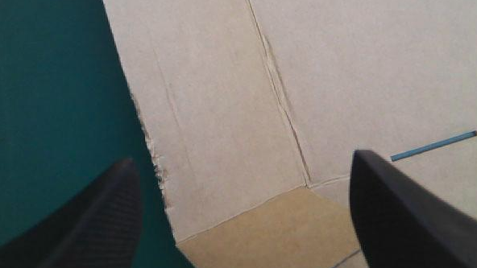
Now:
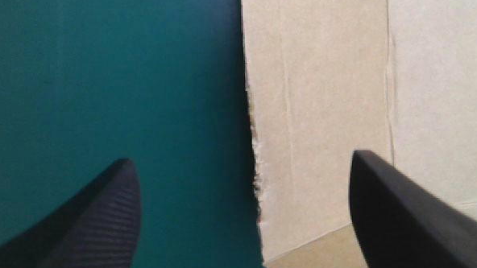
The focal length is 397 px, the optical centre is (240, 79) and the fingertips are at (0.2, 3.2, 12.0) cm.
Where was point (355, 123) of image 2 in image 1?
[247, 112]
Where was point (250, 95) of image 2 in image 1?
[136, 101]
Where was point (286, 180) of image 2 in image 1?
[185, 169]
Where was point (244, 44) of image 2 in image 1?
[120, 62]
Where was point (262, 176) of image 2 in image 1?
[160, 168]
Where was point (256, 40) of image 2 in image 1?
[131, 58]
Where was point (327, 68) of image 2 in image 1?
[206, 71]
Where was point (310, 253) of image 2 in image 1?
[224, 232]
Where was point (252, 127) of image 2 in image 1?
[143, 128]
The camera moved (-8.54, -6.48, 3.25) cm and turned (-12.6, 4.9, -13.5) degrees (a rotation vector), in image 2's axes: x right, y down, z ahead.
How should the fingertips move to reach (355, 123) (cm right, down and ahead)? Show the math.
Match in image 1: (247, 112)
Lens distortion: small
Corrected for the turn = (247, 112) rotated by (12.6, -4.9, 13.5) degrees = (215, 22)
Shift in x = 215 − 355 = -140 px
Pixels from centre = 215 − 240 = -25 px
Depth = (focal length × move right − pixels from centre × move ahead) ÷ shift = (397 × (-8.54) − (-25) × 3.25) ÷ (-140) = (-3390.38 − (-81.25)) ÷ (-140) = -3309.13 ÷ (-140) = 23.6 cm
Right of the camera = (x − centre x) × depth ÷ focal length = (355 − 240) × 23.6 ÷ 397 = 6.8 cm
Down from the camera = (y − centre y) × depth ÷ focal length = (123 − 79) × 23.6 ÷ 397 = 2.6 cm
Offset = (right, down, depth) − fingertips = (6.8, 2.6, 23.6) − (0.2, 3.2, 12.0) = (6.6, -0.6, 11.6) cm
Between the fingers? no
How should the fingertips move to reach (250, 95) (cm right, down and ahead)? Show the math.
Match in image 1: (136, 101)
Lens distortion: small
Corrected for the turn = (136, 101) rotated by (12.6, -4.9, 13.5) degrees = (105, -17)
Shift in x = 105 − 250 = -145 px
Pixels from centre = 105 − 240 = -135 px
Depth = (focal length × move right − pixels from centre × move ahead) ÷ shift = (397 × (-8.54) − (-135) × 3.25) ÷ (-145) = (-3390.38 − (-438.75)) ÷ (-145) = -2951.63 ÷ (-145) = 20.4 cm
Right of the camera = (x − centre x) × depth ÷ focal length = (250 − 240) × 20.4 ÷ 397 = 0.5 cm
Down from the camera = (y − centre y) × depth ÷ focal length = (95 − 79) × 20.4 ÷ 397 = 0.8 cm
Offset = (right, down, depth) − fingertips = (0.5, 0.8, 20.4) − (0.2, 3.2, 12.0) = (0.3, -2.4, 8.4) cm
Between the fingers? no
